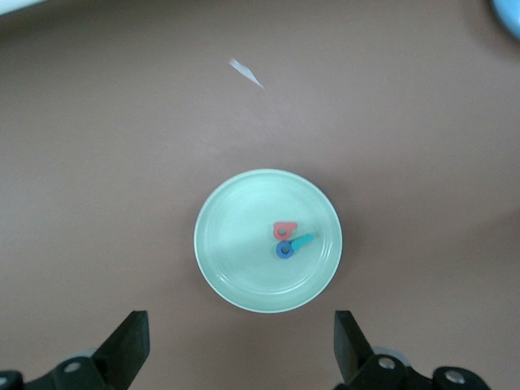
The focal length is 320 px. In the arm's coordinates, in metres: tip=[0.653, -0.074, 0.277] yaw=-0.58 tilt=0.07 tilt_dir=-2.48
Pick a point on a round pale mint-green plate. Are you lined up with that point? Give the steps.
Round pale mint-green plate: pixel (240, 264)
Spot straight below the gripper: (259, 212)
Offset right in the image ≈ -0.028 m
Offset up in the image ≈ -0.074 m
Image right, in the arm's axes = (cos(yaw), sin(yaw)) = (cos(-0.58), sin(-0.58)) = (0.836, -0.548)
Image up, in the arm's axes = (-sin(yaw), cos(yaw)) = (0.548, 0.836)
Move = offset right × image right + offset up × image up = -0.028 × (0.836, -0.548) + (-0.074) × (0.548, 0.836) = (-0.064, -0.047) m
Goal = tip + move = (0.653, -0.074) + (-0.064, -0.047) = (0.589, -0.121) m
Distance to move = √((-0.064)² + (-0.047)²) = 0.079 m
Lined up (within 0.02 m)? 0.079 ≥ 0.02, so no
